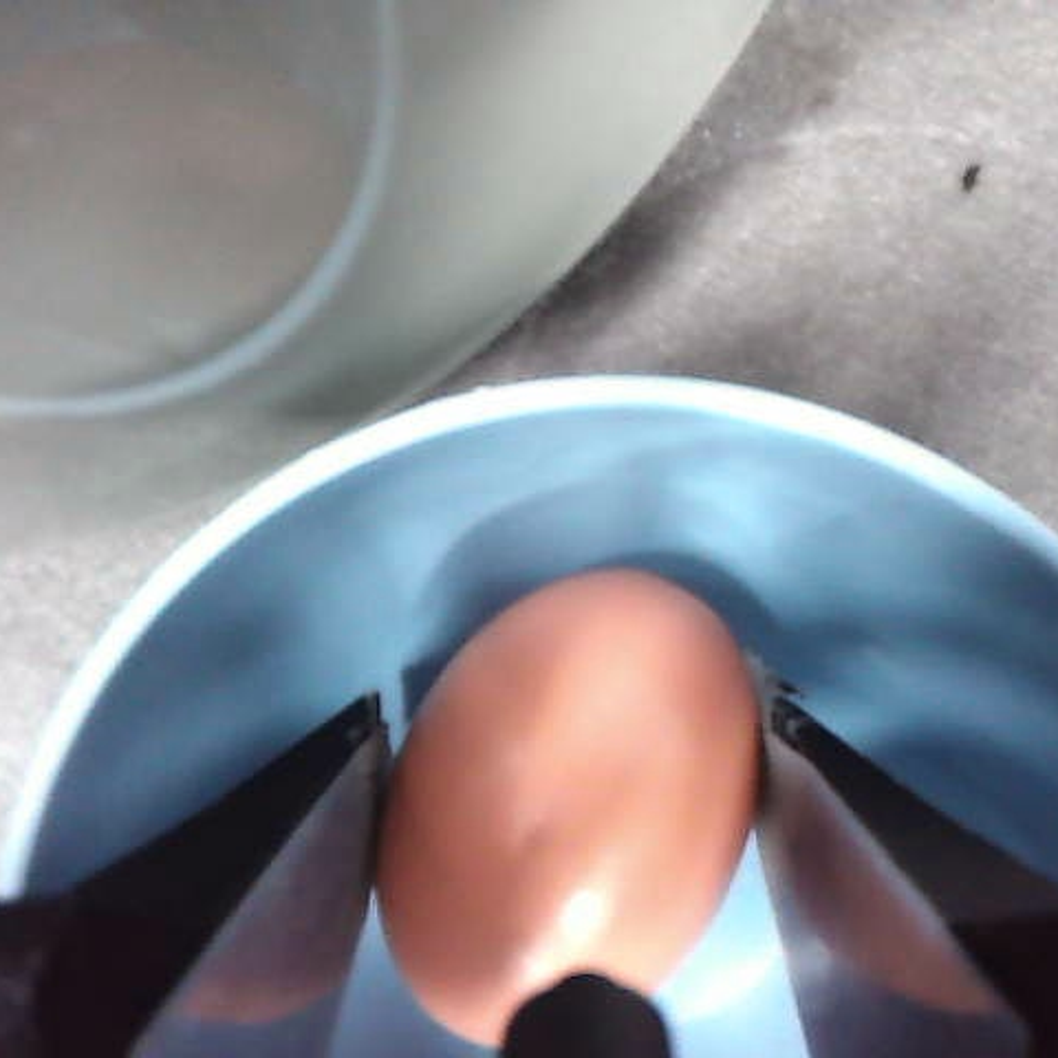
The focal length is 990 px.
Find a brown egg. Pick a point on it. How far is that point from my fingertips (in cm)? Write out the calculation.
Where the fingertips would meet: pixel (569, 718), depth ≈ 13.4 cm
Brown egg: pixel (569, 803), depth ≈ 10.4 cm
Forward = object depth − fingertip depth = 10.4 − 13.4 = -3.0 cm
Right of the fingertips ≈ 0.0 cm
Down from the fingertips ≈ 0.3 cm
Straight-line distance = √(forward² + right² + down²) = √((-3.0)² + 0.0² + 0.3²) = 3.0 cm
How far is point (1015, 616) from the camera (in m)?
0.100
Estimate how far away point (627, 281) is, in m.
0.146
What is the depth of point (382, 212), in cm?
14.7
